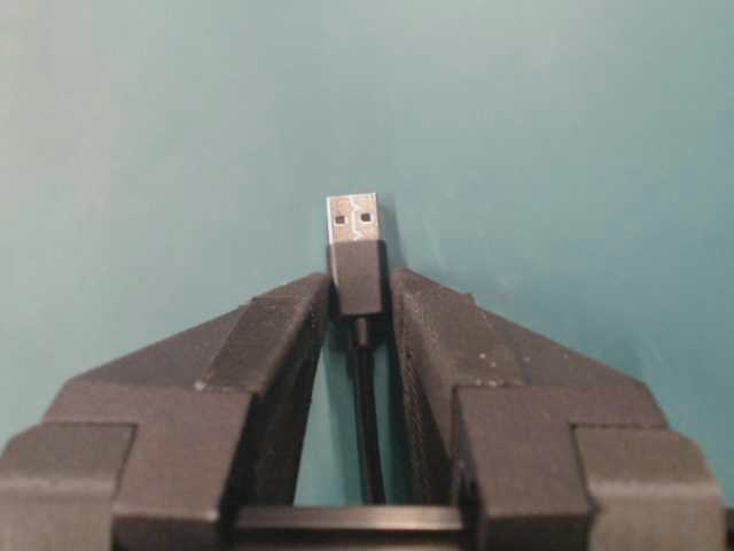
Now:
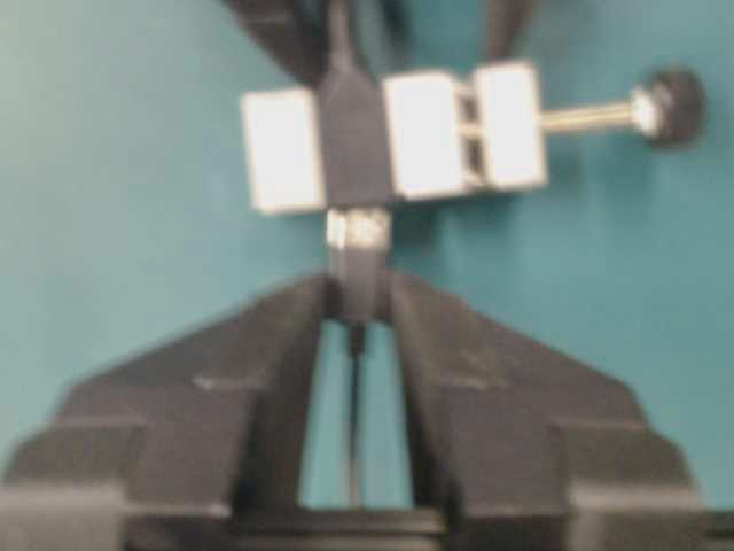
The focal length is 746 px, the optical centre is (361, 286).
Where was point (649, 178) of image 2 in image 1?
out of view
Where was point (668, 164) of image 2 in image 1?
out of view
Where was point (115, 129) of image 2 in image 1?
out of view
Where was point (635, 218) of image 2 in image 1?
out of view
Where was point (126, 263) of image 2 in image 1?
out of view
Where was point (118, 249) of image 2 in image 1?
out of view
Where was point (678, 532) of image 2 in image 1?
on the gripper
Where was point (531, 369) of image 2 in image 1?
on the gripper
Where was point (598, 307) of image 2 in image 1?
out of view
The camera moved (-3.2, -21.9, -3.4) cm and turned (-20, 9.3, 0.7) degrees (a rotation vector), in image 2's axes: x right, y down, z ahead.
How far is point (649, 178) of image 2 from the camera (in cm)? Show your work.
In image 1: out of view, so can't triangulate
Depth by eye ≈ 21.0 cm
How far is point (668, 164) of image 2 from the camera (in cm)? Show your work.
In image 1: out of view, so can't triangulate
Depth by eye ≈ 21.0 cm
